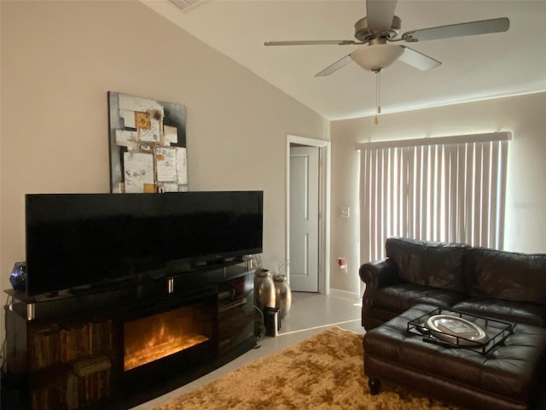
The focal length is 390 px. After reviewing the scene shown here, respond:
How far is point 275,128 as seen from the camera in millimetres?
4547

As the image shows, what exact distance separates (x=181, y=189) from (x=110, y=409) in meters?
1.77

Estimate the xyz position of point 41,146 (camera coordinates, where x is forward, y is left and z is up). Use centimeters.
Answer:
(268, 160, 40)

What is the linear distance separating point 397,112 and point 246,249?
2623mm

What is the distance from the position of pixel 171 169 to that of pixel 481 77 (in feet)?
9.95

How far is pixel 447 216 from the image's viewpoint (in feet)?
14.4

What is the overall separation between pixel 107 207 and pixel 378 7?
80.3 inches

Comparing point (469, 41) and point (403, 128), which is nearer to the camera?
point (469, 41)

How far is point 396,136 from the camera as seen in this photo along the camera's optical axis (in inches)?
190

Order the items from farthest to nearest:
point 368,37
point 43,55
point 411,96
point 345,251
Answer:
point 345,251
point 411,96
point 43,55
point 368,37

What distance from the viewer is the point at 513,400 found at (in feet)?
7.08

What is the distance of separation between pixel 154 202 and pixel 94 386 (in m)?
1.29

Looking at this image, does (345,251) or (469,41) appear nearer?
(469,41)

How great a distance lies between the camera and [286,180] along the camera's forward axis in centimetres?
475

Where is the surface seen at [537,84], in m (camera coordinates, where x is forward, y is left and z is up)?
(3.71, -2.53, 1.15)

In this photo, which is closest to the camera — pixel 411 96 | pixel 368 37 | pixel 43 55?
pixel 368 37

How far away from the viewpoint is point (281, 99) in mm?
4605

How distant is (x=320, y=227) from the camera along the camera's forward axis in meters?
5.43

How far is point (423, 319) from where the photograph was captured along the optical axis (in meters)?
2.91

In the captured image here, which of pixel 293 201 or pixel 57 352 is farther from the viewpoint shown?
pixel 293 201

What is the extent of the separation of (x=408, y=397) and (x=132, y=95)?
3091 mm

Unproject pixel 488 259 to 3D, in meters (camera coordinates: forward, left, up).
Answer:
(3.73, -2.08, -0.52)

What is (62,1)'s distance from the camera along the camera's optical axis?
276 centimetres
